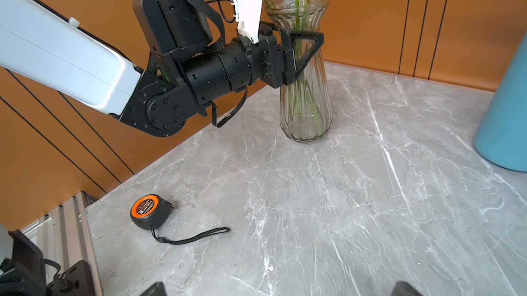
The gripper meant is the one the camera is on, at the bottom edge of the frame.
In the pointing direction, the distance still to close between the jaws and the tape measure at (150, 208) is 25.7 centimeters.
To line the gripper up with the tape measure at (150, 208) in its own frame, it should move 21.7 centimeters left and 15.3 centimeters down.
